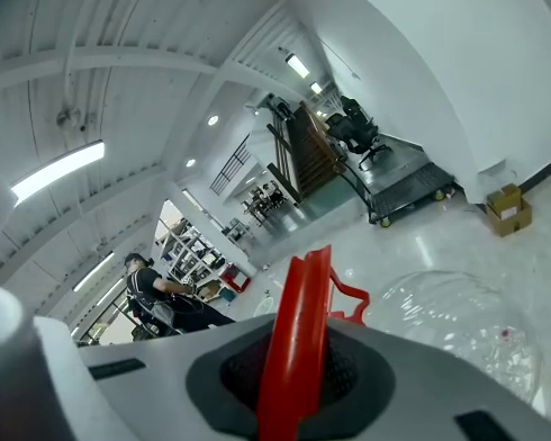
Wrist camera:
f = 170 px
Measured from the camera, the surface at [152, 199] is 3.84 m away.
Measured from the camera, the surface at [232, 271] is 3.60 m away.
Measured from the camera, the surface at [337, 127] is 2.46 m away.
